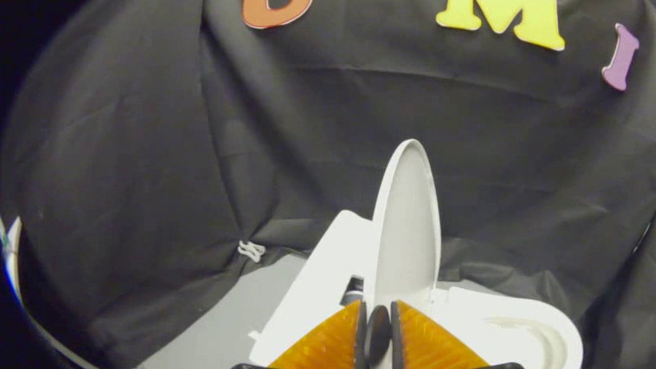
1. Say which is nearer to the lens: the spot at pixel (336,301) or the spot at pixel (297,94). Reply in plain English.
In this photo, of the spot at pixel (336,301) and the spot at pixel (297,94), the one closer to the camera is the spot at pixel (336,301).
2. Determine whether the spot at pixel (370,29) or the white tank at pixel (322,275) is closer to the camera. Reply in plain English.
In the depth comparison of the spot at pixel (370,29) and the white tank at pixel (322,275), the closer one is the white tank at pixel (322,275).
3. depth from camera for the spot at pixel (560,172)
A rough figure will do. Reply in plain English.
The estimated depth of the spot at pixel (560,172) from the camera is 0.65 m.
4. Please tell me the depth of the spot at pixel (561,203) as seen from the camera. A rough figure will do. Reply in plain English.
The distance from the camera to the spot at pixel (561,203) is 0.70 m.
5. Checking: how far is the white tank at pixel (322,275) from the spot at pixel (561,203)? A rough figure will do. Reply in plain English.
The white tank at pixel (322,275) and the spot at pixel (561,203) sit about 0.97 m from each other.
